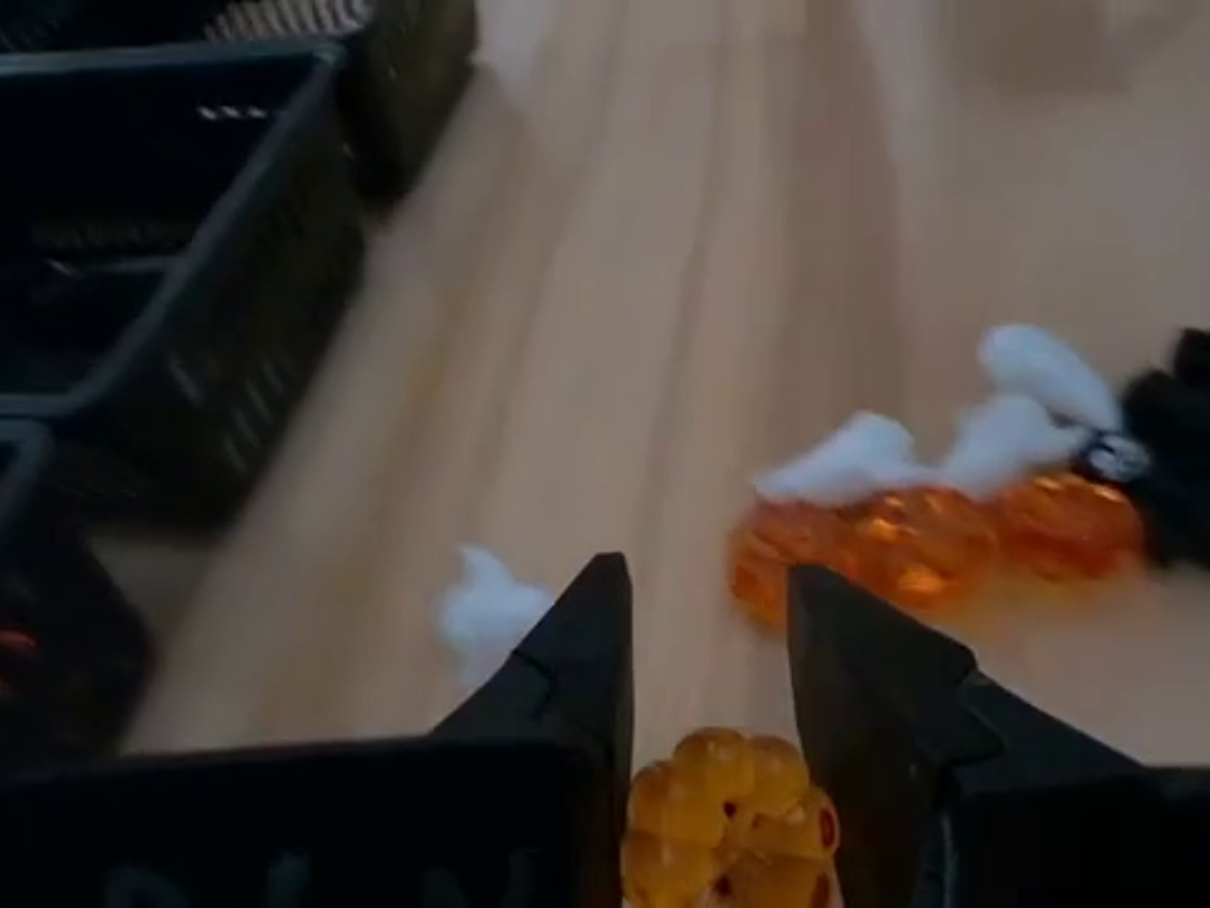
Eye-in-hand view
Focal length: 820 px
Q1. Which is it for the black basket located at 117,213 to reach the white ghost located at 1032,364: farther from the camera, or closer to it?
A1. closer

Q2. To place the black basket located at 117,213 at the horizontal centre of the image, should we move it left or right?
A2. right

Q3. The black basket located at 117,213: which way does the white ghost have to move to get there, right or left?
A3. left

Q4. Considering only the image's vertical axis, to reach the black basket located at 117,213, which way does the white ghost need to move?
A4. up

